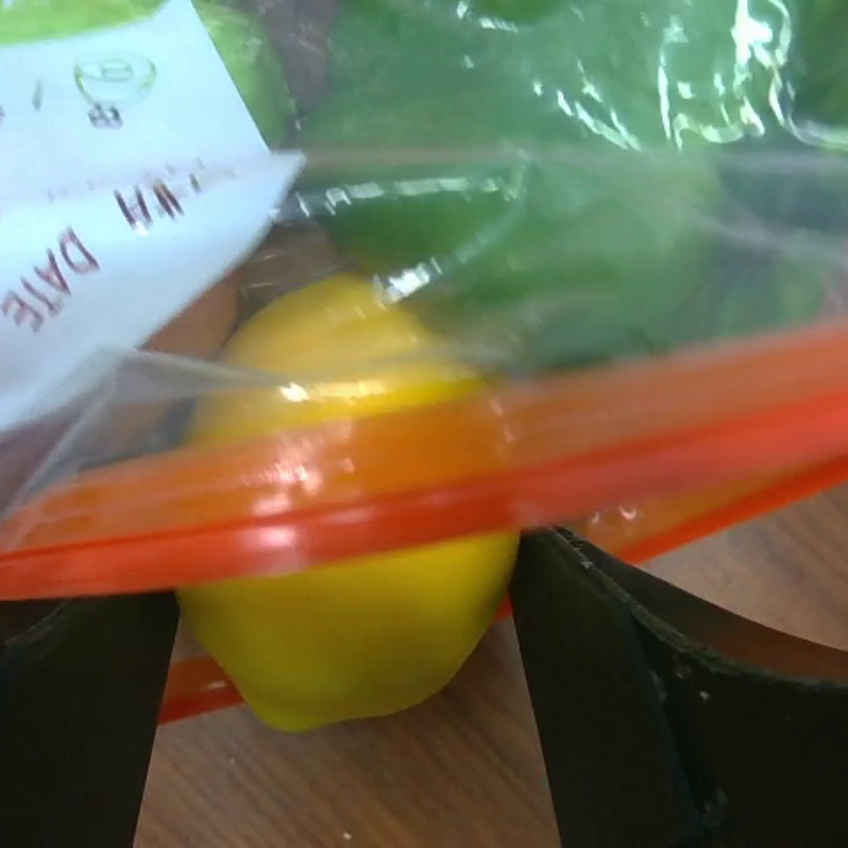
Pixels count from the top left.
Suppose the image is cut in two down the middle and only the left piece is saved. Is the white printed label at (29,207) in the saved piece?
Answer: Yes
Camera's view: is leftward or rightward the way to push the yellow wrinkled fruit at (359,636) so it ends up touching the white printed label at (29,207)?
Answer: Leftward
